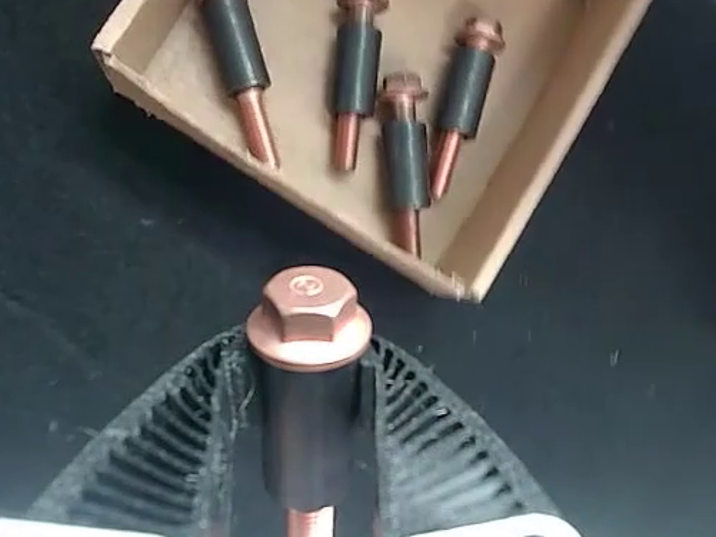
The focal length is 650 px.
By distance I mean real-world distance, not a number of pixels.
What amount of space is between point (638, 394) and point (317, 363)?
0.795ft

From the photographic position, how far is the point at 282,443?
0.125 meters

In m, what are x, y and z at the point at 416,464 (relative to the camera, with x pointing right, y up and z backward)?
(0.008, -0.028, -0.094)

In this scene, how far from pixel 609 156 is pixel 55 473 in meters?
0.276

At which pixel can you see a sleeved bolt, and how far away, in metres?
[303,412], 0.119 metres

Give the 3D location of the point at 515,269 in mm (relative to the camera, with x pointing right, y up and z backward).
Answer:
(70, 0, -297)

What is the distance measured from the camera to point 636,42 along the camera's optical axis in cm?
31.7

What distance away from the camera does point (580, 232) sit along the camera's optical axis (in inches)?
12.07

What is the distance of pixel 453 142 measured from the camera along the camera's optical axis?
0.283 metres

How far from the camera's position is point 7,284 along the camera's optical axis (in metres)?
0.245

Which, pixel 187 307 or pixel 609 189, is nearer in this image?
pixel 187 307

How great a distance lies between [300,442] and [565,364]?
0.206 meters

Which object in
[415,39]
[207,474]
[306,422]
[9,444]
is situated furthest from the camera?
[415,39]

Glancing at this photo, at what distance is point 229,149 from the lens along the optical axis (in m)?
0.235

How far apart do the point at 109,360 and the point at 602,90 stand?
0.252 meters

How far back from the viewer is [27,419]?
0.244 meters

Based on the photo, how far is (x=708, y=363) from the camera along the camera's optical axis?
32.0cm

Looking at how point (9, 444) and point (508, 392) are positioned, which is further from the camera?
point (508, 392)
